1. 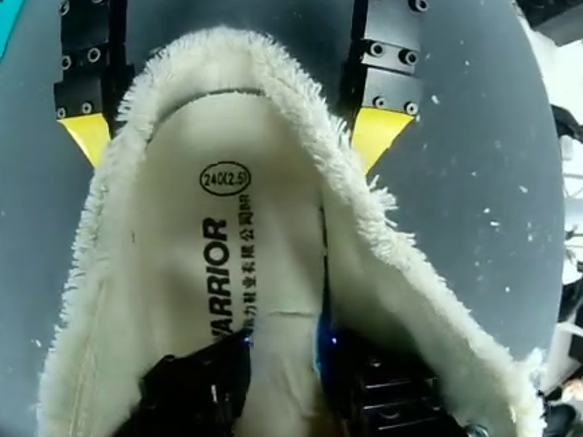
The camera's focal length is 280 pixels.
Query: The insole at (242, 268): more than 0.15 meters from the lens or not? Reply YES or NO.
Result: NO
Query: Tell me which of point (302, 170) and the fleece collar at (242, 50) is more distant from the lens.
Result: point (302, 170)
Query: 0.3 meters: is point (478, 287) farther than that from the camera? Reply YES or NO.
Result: NO
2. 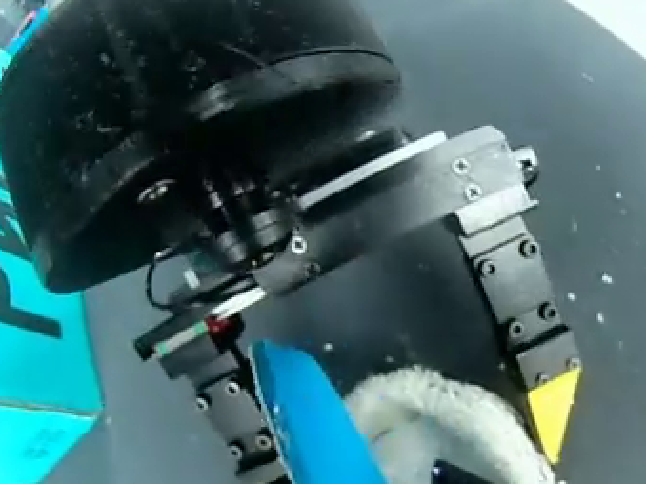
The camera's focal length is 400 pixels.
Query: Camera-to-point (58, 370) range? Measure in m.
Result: 0.201
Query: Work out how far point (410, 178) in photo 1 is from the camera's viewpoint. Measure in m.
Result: 0.124
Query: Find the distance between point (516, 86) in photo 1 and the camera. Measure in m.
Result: 0.134
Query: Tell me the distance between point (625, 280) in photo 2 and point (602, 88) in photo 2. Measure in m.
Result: 0.119
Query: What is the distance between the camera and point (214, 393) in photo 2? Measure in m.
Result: 0.119
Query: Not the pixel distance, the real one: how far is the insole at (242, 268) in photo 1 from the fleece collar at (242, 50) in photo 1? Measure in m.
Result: 0.075
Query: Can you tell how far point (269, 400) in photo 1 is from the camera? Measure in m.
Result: 0.090
